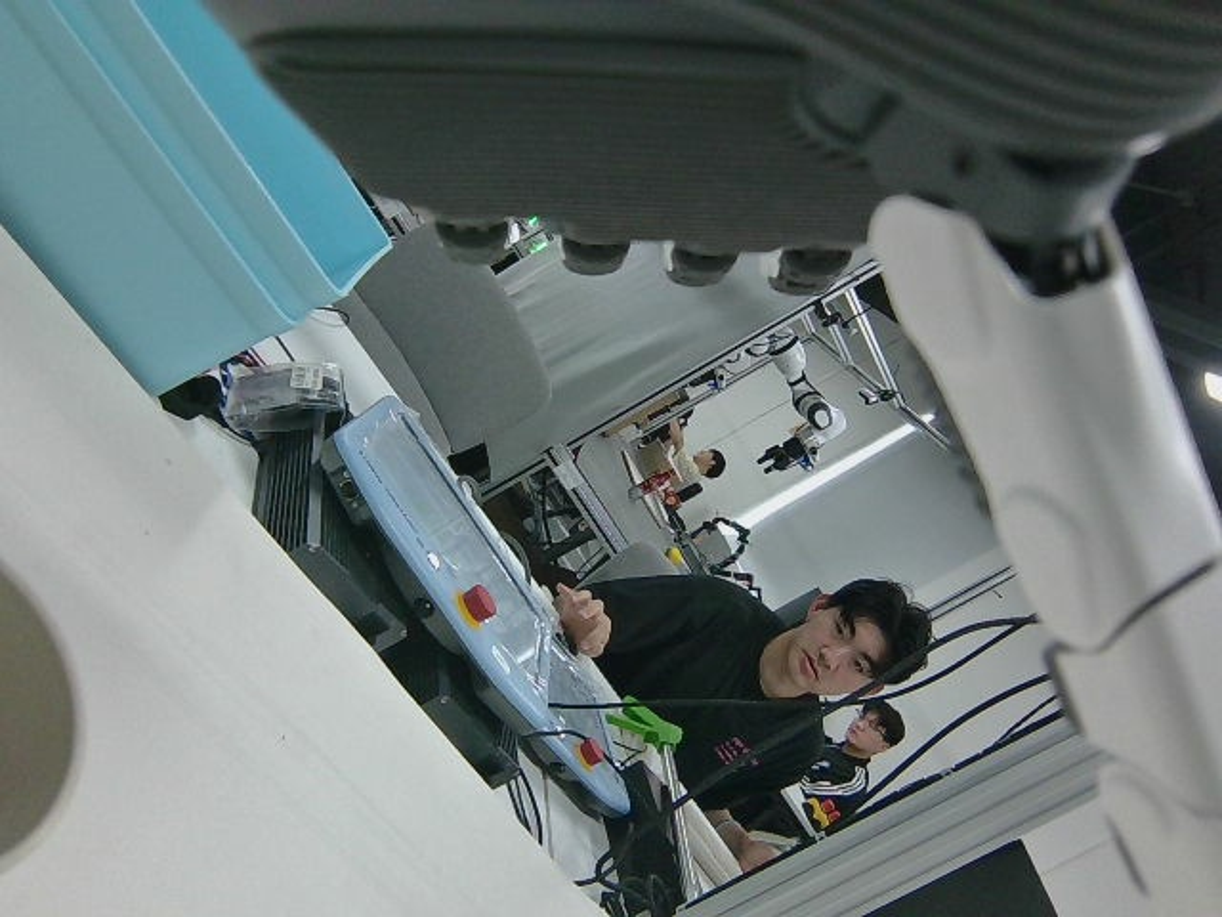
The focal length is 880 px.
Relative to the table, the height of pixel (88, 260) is 20 mm.
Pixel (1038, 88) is 286 mm above the table.
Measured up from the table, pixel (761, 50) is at 274 mm.
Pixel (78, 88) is 73 mm above the table.
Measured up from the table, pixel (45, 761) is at 0 mm.
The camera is 254 mm above the table.
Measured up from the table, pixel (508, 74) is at 254 mm.
